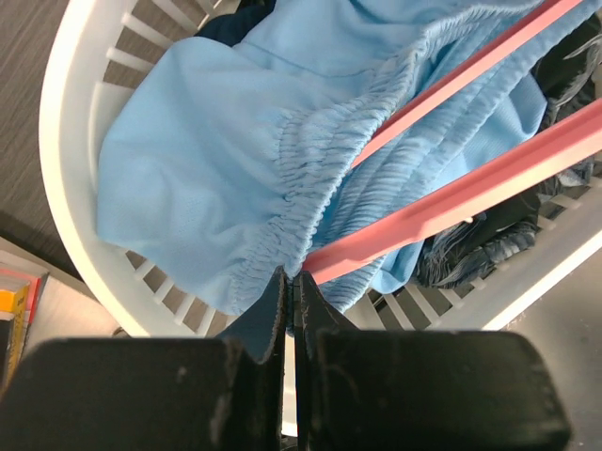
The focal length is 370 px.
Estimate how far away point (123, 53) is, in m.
0.232
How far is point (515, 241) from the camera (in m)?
0.270
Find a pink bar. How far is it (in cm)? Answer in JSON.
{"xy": [569, 141], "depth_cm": 10.7}
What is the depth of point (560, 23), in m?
0.205
